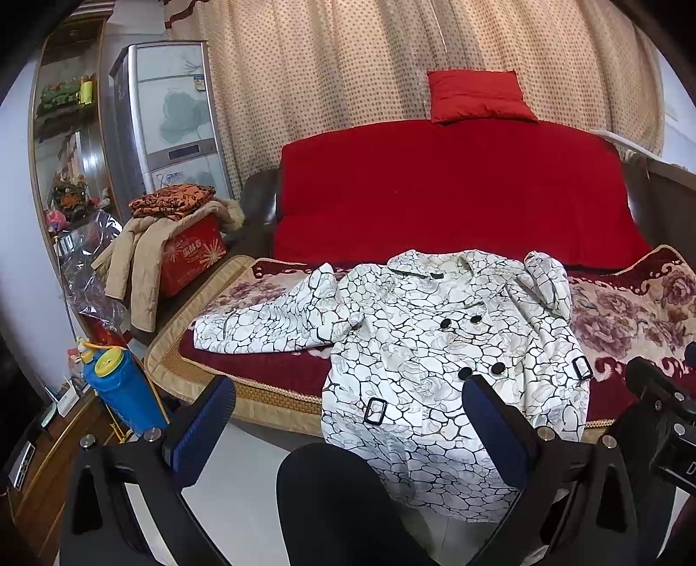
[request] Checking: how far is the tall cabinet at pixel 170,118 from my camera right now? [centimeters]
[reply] 89.3 centimeters
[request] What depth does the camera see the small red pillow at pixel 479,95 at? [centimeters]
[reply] 72.3 centimeters
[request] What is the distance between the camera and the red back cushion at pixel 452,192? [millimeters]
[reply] 784 millimeters
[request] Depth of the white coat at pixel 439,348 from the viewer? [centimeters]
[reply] 44.3 centimeters
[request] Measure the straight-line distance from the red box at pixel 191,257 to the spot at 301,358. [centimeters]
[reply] 60.3 centimeters
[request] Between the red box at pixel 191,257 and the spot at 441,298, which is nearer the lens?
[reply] the spot at 441,298
